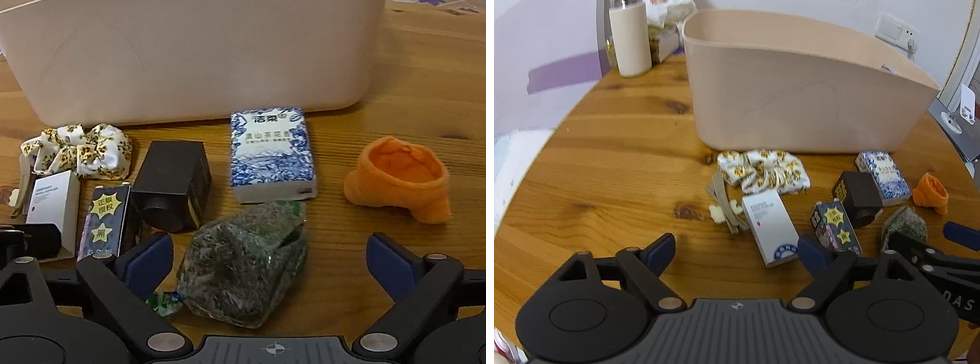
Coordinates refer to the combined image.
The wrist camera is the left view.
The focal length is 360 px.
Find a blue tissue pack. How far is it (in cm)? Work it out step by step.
Pixel: (272, 153)
Opposite edges: (231, 158), (311, 152)
Size in the image = sqrt((311 - 231)^2 + (158 - 152)^2) = 80 px
True size ≈ 4.6 cm
Distance from the camera = focal length * true size / size in the image = 360 * 4.6 / 80 = 20.7 cm
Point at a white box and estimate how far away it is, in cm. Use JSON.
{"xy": [53, 201], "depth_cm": 19.3}
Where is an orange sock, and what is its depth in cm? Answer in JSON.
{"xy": [402, 185], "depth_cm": 17.6}
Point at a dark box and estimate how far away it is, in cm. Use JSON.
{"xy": [174, 185], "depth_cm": 17.8}
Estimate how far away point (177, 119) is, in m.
0.250
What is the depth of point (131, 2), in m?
0.177
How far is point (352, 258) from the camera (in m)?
0.180
